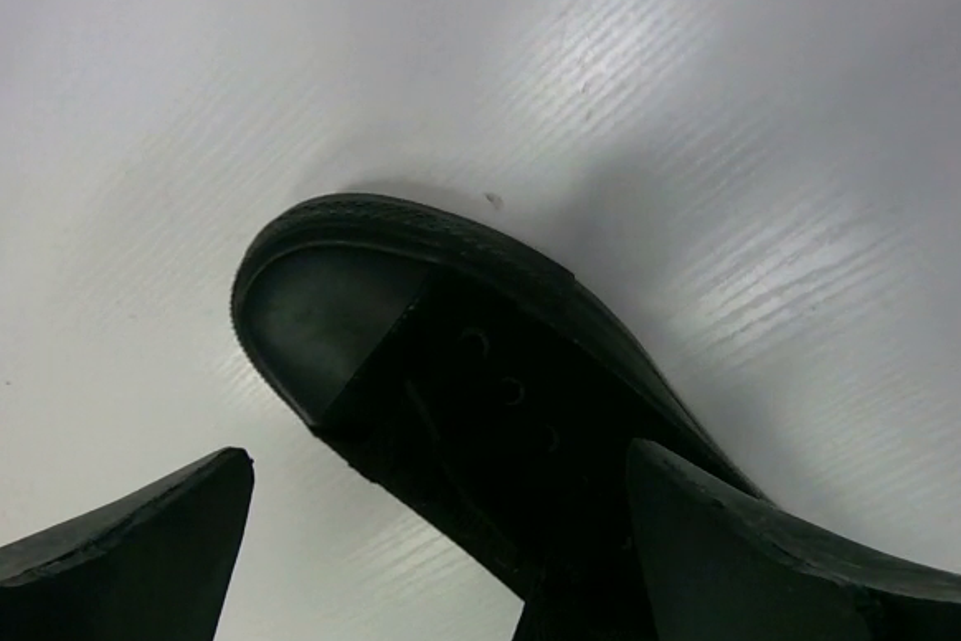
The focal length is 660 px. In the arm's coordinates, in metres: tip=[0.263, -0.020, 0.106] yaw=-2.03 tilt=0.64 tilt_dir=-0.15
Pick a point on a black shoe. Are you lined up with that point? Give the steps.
Black shoe: at (431, 346)
Spot straight below the gripper: (470, 410)
Gap right in the picture ≈ -0.011 m
Gap up in the picture ≈ 0.018 m
Picture right, in the arm's axes = (cos(yaw), sin(yaw)) = (cos(-2.03), sin(-2.03)) = (-0.443, -0.896)
Picture up, in the arm's axes = (-sin(yaw), cos(yaw)) = (0.896, -0.443)
Move = gap right × picture right + gap up × picture up = -0.011 × (-0.443, -0.896) + 0.018 × (0.896, -0.443) = (0.021, 0.002) m
New position = tip + move = (0.263, -0.020) + (0.021, 0.002) = (0.284, -0.018) m
Distance to move = √(0.021² + 0.002²) = 0.021 m
Lined up (within 0.02 m)? 0.021 ≥ 0.02, so no
